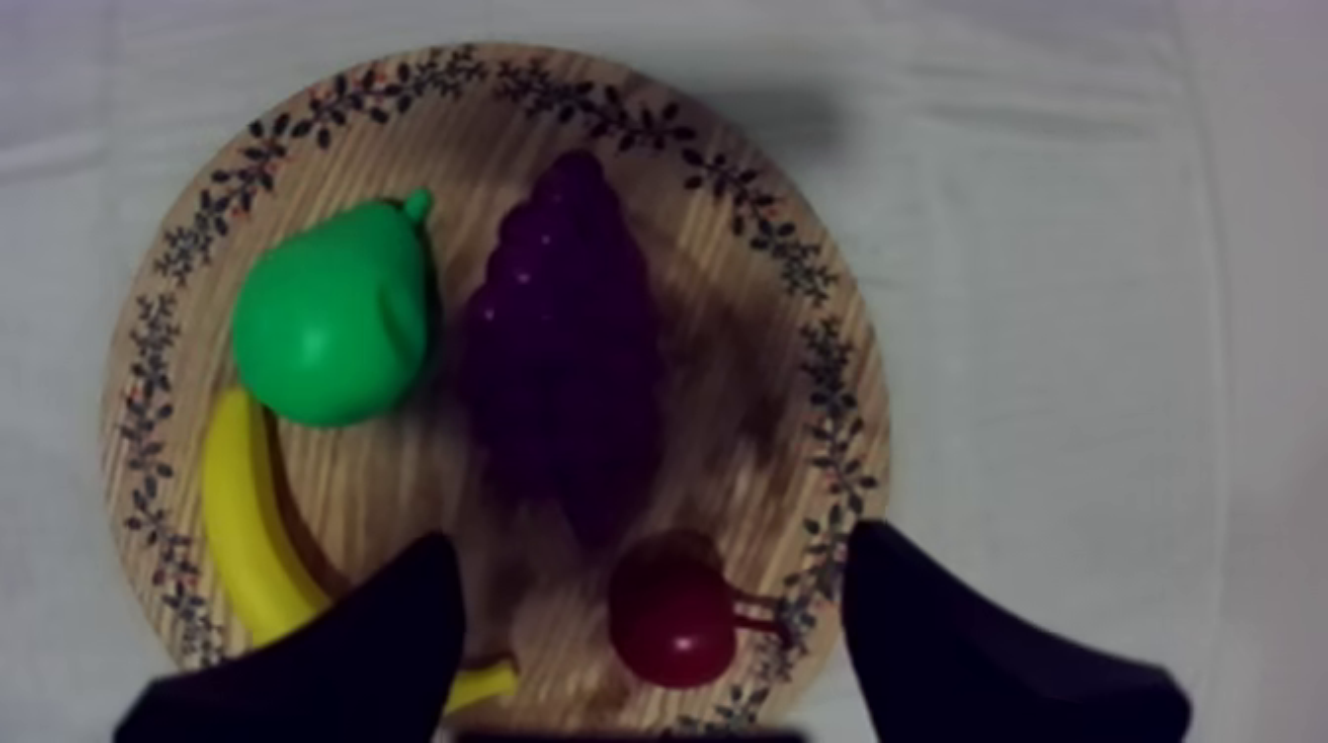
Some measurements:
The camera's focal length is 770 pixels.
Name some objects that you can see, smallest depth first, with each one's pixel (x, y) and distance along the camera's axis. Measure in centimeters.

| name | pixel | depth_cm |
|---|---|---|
| green toy pear | [331, 325] | 20.7 |
| yellow toy banana | [267, 585] | 22.4 |
| purple toy grapes | [562, 364] | 23.2 |
| red toy cherry | [674, 621] | 24.5 |
| round wooden board | [775, 396] | 28.6 |

